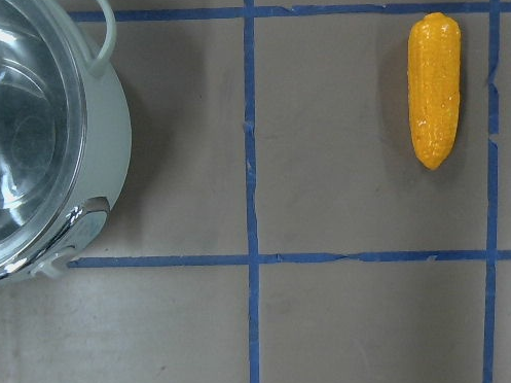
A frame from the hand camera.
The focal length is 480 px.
> Which side edge of the image is the corn not close to, right or left?
left
> Would swinging the camera left bring the corn closer to the middle of the image?
no
> If you kept only the pixel columns with index below width / 2, would the part of the pot at <26, 115> still be visible?
yes
> Should the camera pan left to bring the pot at <26, 115> to the centre of the shot?
yes
